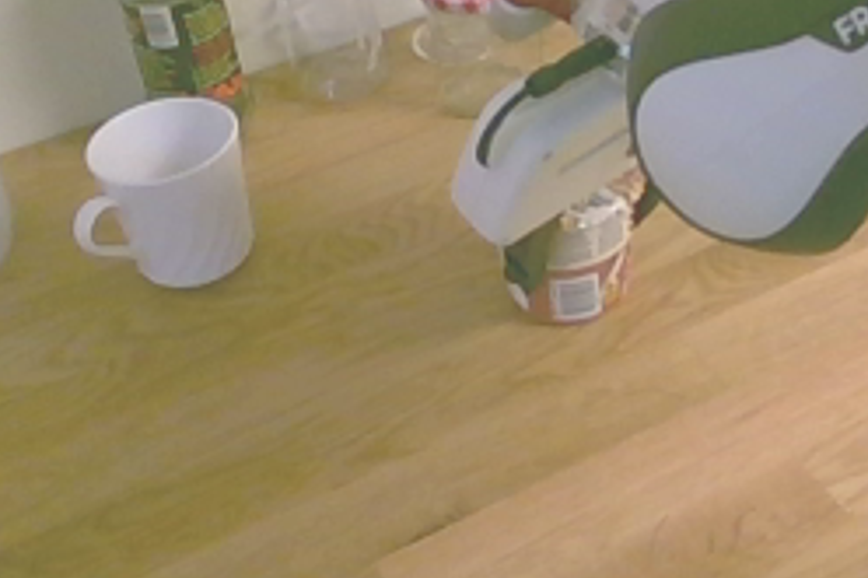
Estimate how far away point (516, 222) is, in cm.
61.0
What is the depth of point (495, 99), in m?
0.58
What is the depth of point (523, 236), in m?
0.68
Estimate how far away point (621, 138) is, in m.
0.63
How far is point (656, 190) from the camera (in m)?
0.75
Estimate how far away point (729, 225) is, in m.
0.46
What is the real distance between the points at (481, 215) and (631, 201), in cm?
17.7
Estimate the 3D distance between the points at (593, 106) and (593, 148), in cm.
3.6
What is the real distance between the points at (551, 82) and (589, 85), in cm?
3.0
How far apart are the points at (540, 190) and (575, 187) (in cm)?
3.1
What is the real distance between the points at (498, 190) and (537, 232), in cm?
7.3
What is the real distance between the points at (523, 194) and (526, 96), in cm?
5.1
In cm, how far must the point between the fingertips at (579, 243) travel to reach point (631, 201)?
4.1
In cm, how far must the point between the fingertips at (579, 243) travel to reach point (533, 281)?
5.2
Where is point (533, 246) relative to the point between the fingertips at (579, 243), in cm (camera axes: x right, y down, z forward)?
-2.1, -0.2, -7.8
